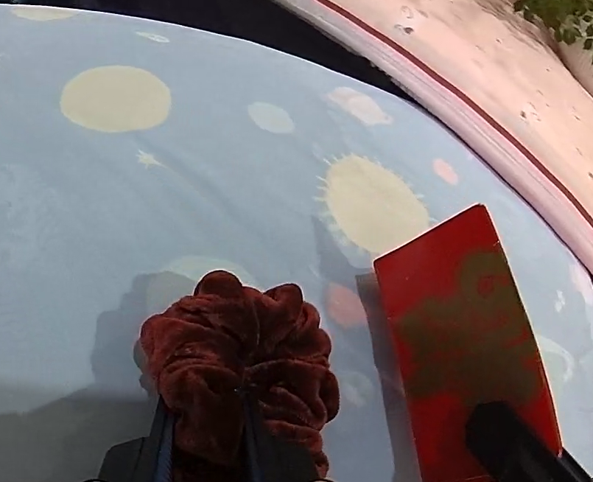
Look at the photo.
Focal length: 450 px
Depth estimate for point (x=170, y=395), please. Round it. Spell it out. ten centimetres
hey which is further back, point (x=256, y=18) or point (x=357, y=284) point (x=256, y=18)
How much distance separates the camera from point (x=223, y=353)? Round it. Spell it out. twelve centimetres
